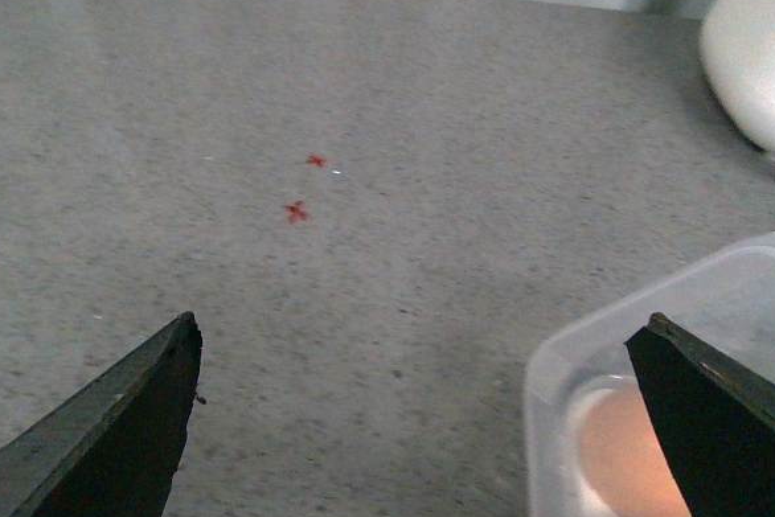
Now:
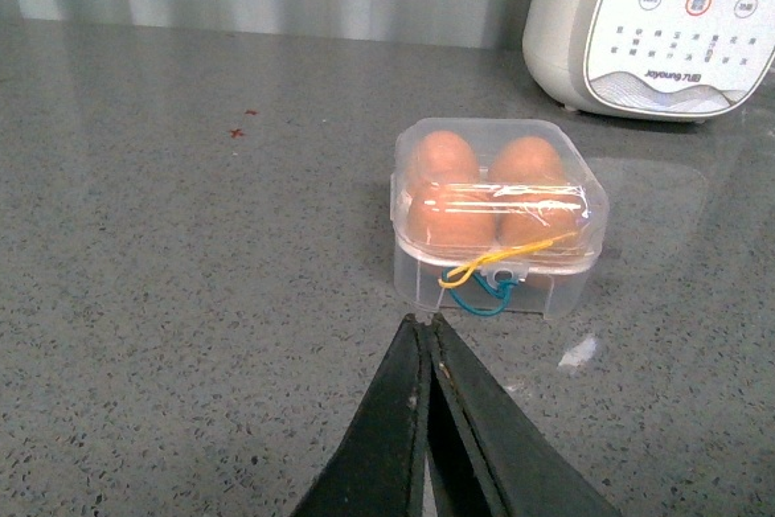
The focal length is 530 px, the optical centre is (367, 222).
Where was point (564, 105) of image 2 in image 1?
[764, 151]
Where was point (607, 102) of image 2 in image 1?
out of view
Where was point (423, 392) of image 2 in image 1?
on the gripper
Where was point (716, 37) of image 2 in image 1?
out of view
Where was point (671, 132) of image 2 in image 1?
out of view
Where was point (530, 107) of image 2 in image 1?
[711, 151]
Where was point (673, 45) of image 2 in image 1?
out of view
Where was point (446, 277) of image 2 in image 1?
out of view
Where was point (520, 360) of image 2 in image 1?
out of view
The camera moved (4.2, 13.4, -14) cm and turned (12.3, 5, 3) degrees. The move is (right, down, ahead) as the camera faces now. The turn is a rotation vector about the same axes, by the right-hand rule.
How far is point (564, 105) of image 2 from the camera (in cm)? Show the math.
Match in image 1: (764, 151)
Lens distortion: small
Without the rotation = (764, 151) rotated by (-12.3, -5, -3) degrees = (692, 248)
Shift in y = 248 - 105 = 143 px
Pixels from centre = 248 - 222 = 26 px
Depth = (focal length × move down - pixels from centre × move ahead) / shift = (530 × 13.4 - 26 × (-14)) / 143 = (7102 - (-364)) / 143 = 7466 / 143 = 52.2 cm
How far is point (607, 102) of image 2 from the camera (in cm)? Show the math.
Match in image 1: out of view, so can't triangulate
Estimated depth ≈ 46.5 cm
